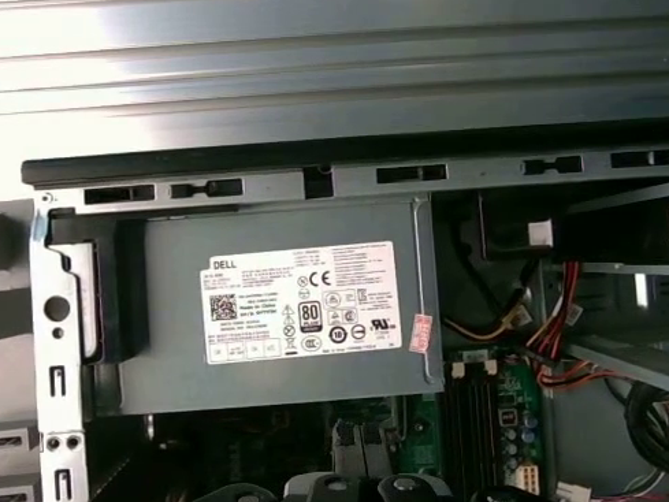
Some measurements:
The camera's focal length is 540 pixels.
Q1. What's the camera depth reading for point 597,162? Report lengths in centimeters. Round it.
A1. 21 centimetres

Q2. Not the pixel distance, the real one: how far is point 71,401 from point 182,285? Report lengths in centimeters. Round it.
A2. 6 centimetres

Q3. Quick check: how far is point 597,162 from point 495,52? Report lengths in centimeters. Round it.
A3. 20 centimetres

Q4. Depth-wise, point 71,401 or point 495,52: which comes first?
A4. point 71,401

